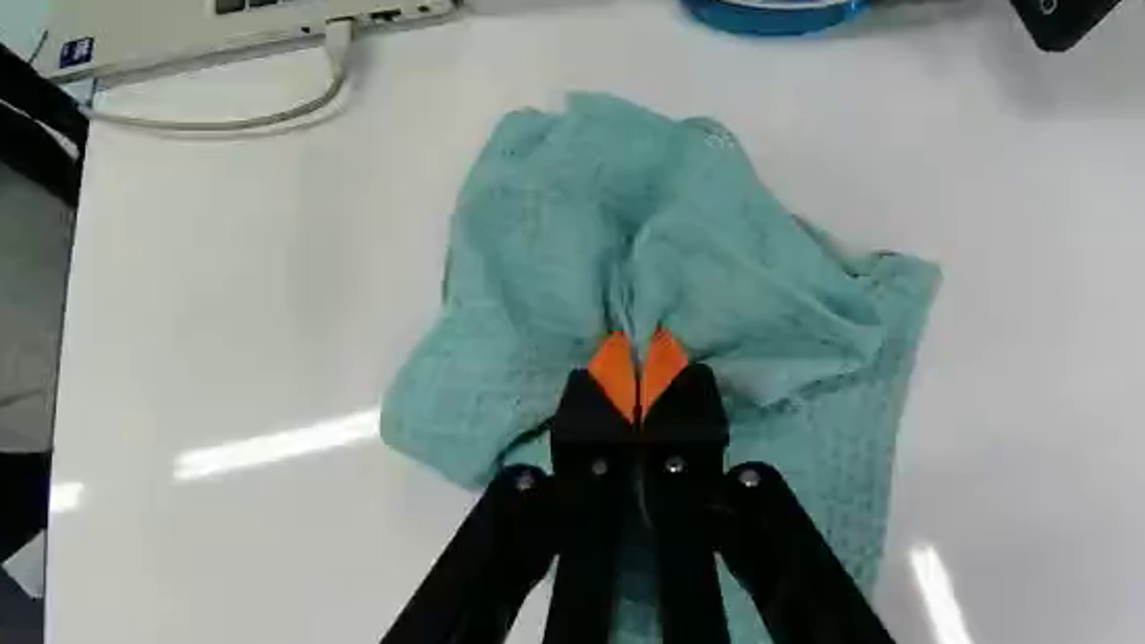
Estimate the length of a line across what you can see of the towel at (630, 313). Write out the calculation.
Real size ≈ 18.4 cm
Edge pixels: (447, 265), (905, 386)
Size in the image = √((905 - 447)² + (386 - 265)²) = 474 px
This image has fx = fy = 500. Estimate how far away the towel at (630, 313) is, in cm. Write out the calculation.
Distance from the camera = focal length × real size / size in the image = 500 × 18.4 / 474 = 19.4 cm
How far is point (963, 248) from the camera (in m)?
0.234
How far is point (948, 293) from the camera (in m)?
0.226
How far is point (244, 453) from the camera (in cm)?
19.9
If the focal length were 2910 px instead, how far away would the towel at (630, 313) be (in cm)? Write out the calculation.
Distance from the camera = focal length × real size / size in the image = 2910 × 18.4 / 474 = 113.0 cm
